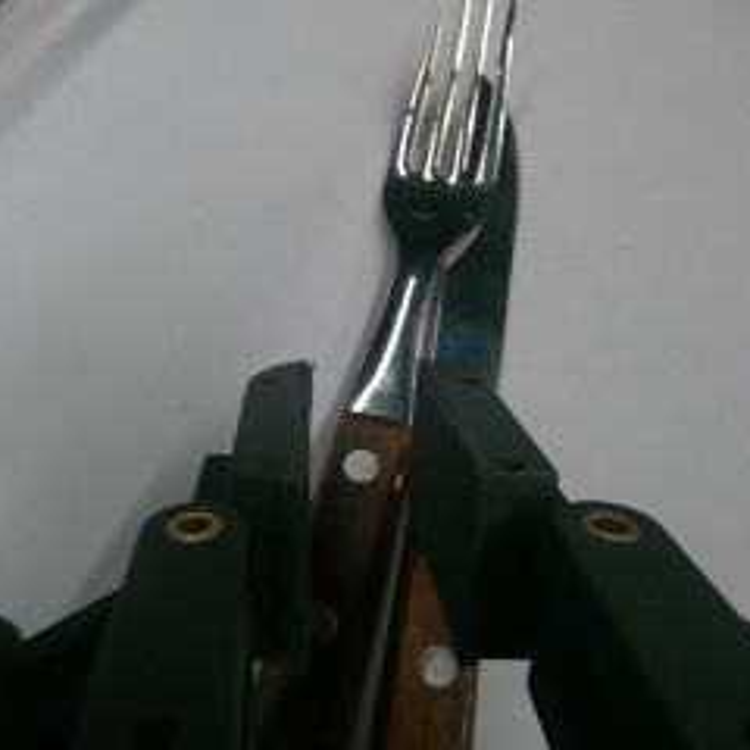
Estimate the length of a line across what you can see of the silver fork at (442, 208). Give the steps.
Physical size ≈ 2.2 cm
Edge pixels: (385, 192), (478, 219)
Size in pixels = sqrt((478 - 385)^2 + (219 - 192)^2) = 97 px
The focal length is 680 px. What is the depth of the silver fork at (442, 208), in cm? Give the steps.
Depth = focal length * physical size / size in pixels = 680 * 2.2 / 97 = 15.4 cm
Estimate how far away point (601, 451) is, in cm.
13.1
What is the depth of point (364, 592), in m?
0.089
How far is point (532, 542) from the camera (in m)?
0.070
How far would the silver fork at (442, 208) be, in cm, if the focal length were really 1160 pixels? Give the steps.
Depth = focal length * physical size / size in pixels = 1160 * 2.2 / 97 = 26.3 cm
